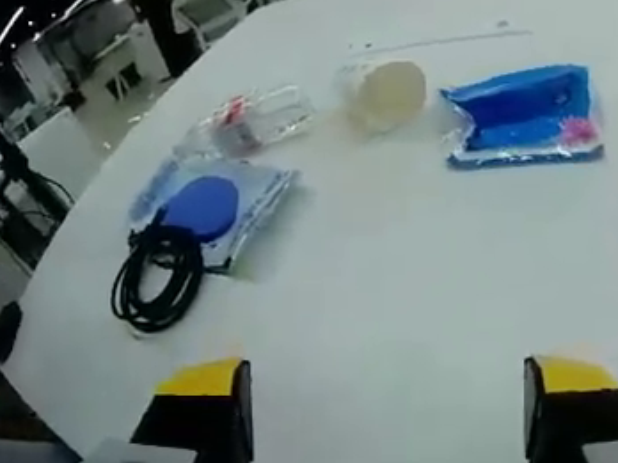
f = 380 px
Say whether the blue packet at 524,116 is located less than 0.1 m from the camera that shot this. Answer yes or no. No
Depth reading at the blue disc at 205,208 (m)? I'd estimate 0.360 m.
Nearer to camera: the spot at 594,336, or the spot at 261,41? The spot at 594,336, by the look of it.
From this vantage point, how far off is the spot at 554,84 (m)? I'd estimate 0.234 m.
